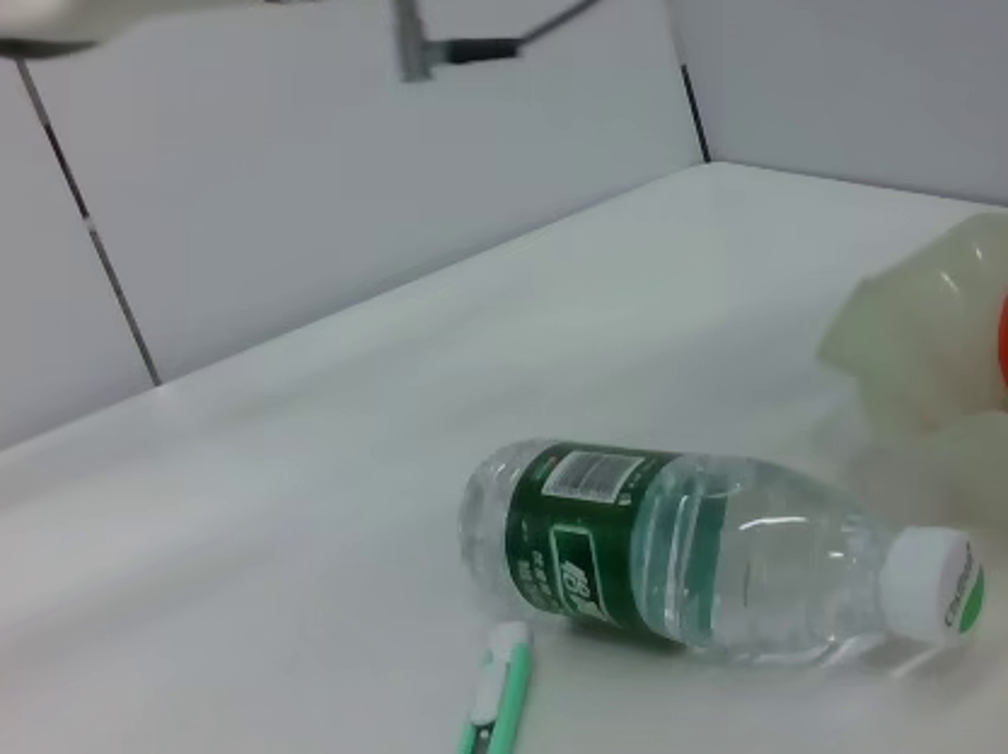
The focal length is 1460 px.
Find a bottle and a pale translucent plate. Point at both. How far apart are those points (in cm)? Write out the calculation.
Bottle: pixel (726, 557), depth ~ 43.9 cm
Pale translucent plate: pixel (951, 457), depth ~ 47.7 cm
Difference in the image plane ~ 8.1 cm
Depth difference = 47.7 - 43.9 = 3.8 cm
Straight-line distance = sqrt(difference in the image plane**2 + depth difference**2) = sqrt(8.1**2 + 3.8**2) = 8.9 cm
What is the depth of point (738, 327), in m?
0.734
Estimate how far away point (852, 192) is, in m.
0.885
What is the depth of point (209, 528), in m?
0.683
